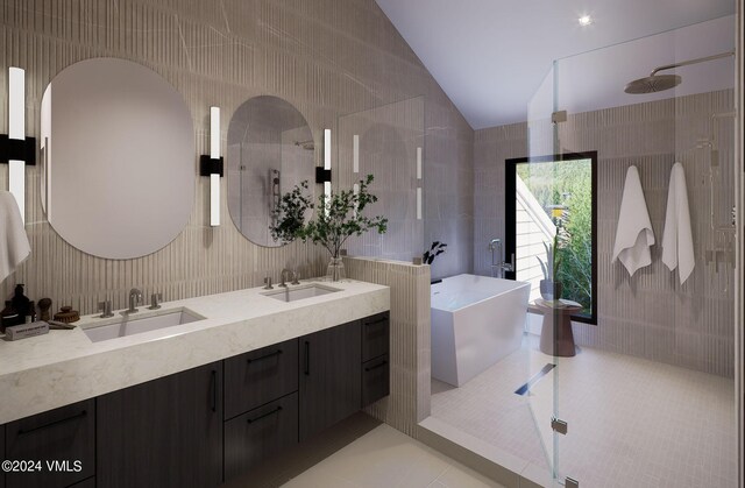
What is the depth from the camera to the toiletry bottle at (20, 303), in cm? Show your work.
Edges: (16, 284), (29, 317)
Actual span parallel to the image plane ≈ 15.6 cm
Apparent span = √((29 − 16)² + (317 − 284)²) = 35 px
Focal length ≈ 390 px
Depth = focal length × actual span / apparent span = 390 × 15.6 / 35 = 173.8 cm
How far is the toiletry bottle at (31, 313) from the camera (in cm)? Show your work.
Edges: (31, 300), (30, 323)
Actual span parallel to the image plane ≈ 10.1 cm
Apparent span = √((31 − 30)² + (323 − 300)²) = 23 px
Depth = focal length × actual span / apparent span = 390 × 10.1 / 23 = 171.3 cm
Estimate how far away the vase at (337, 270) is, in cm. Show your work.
Edges: (336, 257), (336, 281)
Actual span parallel to the image plane ≈ 17.2 cm
Apparent span = 281 − 257 = 24 px
Depth = focal length × actual span / apparent span = 390 × 17.2 / 24 = 279.5 cm
